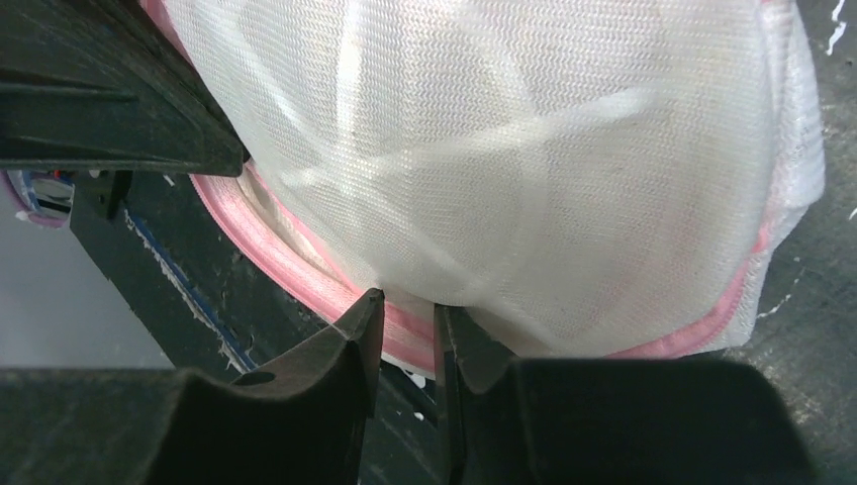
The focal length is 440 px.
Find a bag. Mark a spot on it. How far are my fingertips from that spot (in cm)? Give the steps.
Where the fingertips would meet: at (406, 299), depth ≈ 14.9 cm
Bag: at (537, 162), depth ≈ 10.1 cm
Forward = object depth - fingertip depth = 10.1 - 14.9 = -4.8 cm
Right of the fingertips ≈ 3.3 cm
Down from the fingertips ≈ -3.7 cm
Total distance = √(forward² + right² + down²) = √((-4.8)² + 3.3² + (-3.7)²) = 6.9 cm
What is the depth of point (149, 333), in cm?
28.5
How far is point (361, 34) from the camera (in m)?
0.10
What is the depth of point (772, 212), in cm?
9.6
